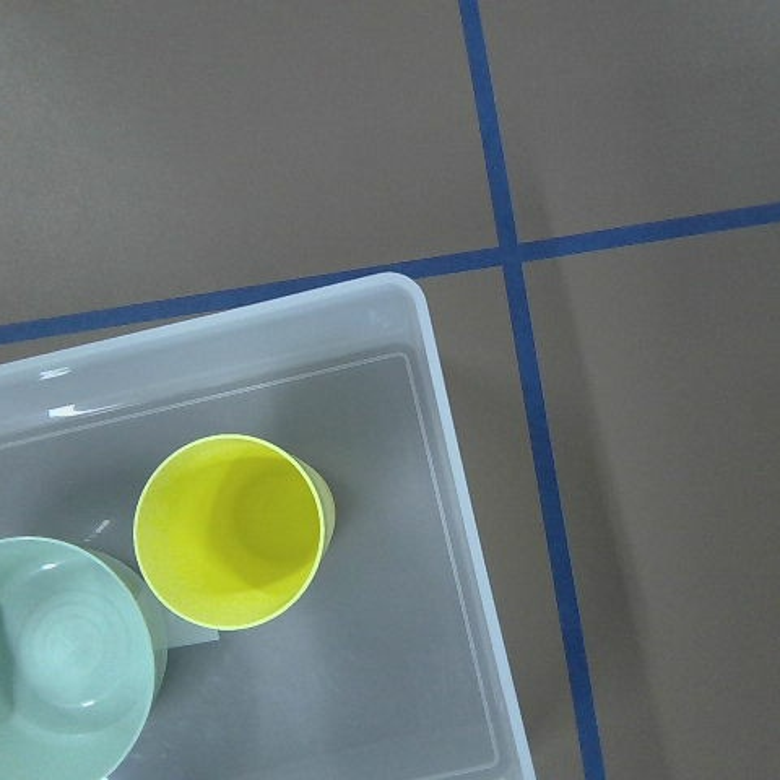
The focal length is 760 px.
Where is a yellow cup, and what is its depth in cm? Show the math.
Pixel: (236, 515)
Endpoints: (185, 618), (272, 444)
Size in pixels = sqrt((272 - 185)^2 + (618 - 444)^2) = 195 px
Actual size ≈ 8.9 cm
Depth = focal length * actual size / size in pixels = 760 * 8.9 / 195 = 34.7 cm
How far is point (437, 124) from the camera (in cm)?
40.4
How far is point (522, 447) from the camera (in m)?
0.390
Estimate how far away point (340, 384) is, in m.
0.394
